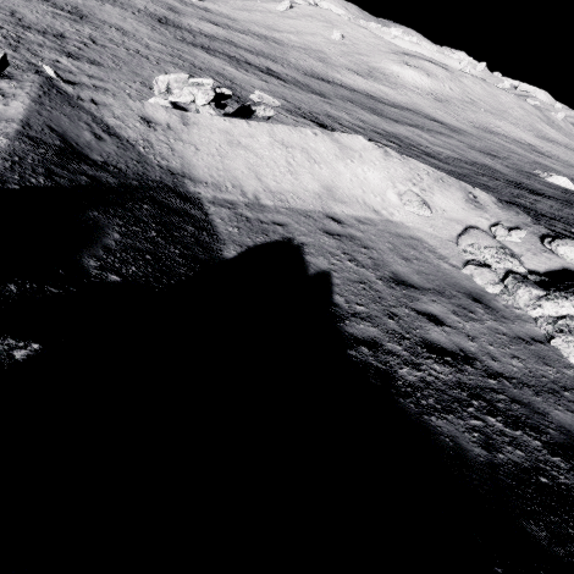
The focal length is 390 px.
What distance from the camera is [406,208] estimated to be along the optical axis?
12.2m

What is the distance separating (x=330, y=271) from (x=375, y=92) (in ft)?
277

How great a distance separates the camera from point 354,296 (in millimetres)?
7381

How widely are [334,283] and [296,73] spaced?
2778 inches

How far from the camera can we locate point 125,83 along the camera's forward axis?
31.6m

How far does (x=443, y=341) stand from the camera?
6.94 m

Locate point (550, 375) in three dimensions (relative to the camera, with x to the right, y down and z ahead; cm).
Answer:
(447, 152, 701)

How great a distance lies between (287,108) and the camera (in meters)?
44.2

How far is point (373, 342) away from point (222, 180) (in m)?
6.08

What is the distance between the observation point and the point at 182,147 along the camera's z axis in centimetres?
1034

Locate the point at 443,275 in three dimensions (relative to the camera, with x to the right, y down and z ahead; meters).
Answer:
(3.63, -0.26, 9.46)

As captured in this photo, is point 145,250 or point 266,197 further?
point 266,197

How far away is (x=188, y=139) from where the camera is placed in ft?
35.1

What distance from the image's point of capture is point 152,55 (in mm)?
43425

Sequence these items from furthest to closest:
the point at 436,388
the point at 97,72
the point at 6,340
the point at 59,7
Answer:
the point at 59,7
the point at 97,72
the point at 436,388
the point at 6,340

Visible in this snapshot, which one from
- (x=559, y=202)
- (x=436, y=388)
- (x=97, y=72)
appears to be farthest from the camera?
(x=559, y=202)

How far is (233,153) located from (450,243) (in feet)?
21.6

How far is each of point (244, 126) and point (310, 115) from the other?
36.1 m

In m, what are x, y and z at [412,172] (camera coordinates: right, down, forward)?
(4.06, -3.75, 13.31)

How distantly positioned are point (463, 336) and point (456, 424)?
2.52 m

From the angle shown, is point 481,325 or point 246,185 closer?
point 481,325

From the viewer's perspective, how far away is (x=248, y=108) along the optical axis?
15.8 metres

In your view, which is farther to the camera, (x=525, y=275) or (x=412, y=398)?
(x=525, y=275)
